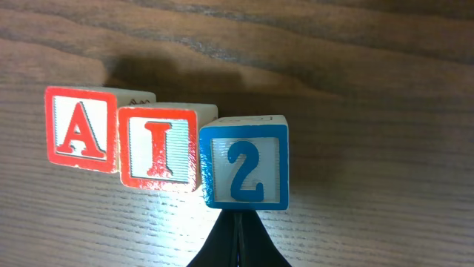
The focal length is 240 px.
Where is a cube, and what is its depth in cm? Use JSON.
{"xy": [160, 126], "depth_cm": 8.4}
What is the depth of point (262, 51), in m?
0.103
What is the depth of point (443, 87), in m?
0.094
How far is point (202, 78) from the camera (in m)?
0.109
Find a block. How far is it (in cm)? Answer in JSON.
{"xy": [242, 141], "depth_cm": 7.7}
